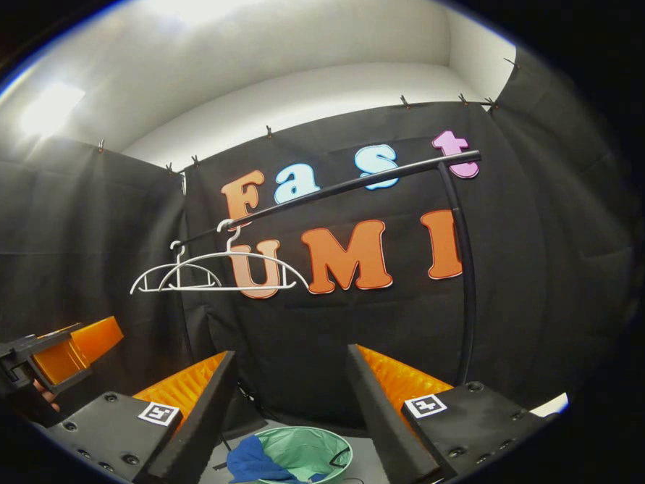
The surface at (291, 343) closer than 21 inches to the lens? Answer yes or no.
No

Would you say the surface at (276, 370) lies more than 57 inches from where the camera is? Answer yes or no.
No

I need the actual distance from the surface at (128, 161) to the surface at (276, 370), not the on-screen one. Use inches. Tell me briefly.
Around 59.4 inches.

